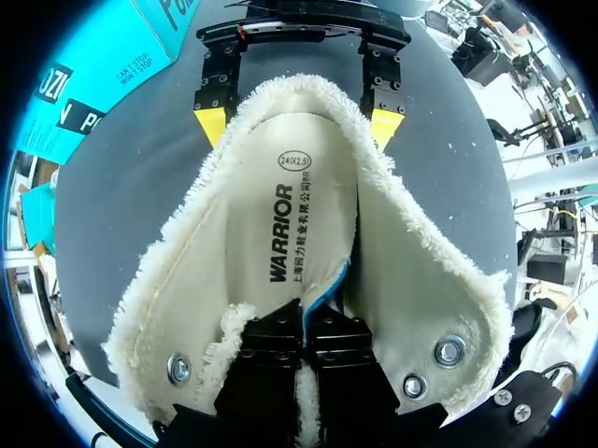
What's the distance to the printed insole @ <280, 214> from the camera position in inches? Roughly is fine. 4
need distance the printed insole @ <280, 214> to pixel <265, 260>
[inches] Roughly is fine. 1
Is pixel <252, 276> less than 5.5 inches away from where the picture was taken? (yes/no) Yes
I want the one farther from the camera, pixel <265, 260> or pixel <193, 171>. pixel <193, 171>
